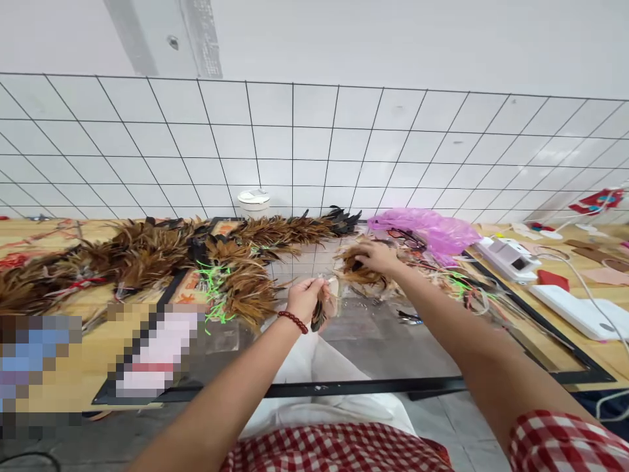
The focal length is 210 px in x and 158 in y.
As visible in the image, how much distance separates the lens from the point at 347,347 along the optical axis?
4.285 feet

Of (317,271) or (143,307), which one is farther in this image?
(317,271)

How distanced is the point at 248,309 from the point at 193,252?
26.0cm

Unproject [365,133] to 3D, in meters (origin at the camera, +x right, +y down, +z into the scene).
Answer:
(0.129, -0.348, 0.543)

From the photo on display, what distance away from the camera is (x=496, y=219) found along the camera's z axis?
85.4 cm

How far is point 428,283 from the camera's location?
0.36 m

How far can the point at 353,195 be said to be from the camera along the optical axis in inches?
27.27

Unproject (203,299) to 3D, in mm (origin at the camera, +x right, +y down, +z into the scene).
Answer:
(-245, 184, 440)

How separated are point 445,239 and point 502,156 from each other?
1.200 feet

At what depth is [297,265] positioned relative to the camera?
3.384 ft

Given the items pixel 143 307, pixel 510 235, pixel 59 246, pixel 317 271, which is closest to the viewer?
pixel 143 307

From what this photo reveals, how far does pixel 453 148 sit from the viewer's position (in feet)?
1.93

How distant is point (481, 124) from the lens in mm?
546

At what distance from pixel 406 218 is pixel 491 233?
43.2 centimetres

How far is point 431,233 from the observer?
0.61 m

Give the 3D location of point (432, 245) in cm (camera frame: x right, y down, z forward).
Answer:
(33.1, 3.5, 60.3)

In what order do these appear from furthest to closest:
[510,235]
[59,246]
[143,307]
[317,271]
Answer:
[317,271], [510,235], [59,246], [143,307]

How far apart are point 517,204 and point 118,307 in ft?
3.98

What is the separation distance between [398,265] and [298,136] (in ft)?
1.57

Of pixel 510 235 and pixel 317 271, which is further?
pixel 317 271

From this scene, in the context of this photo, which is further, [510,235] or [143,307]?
[510,235]

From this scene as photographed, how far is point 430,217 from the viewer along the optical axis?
68.0 centimetres

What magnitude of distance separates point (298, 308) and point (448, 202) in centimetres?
71.8
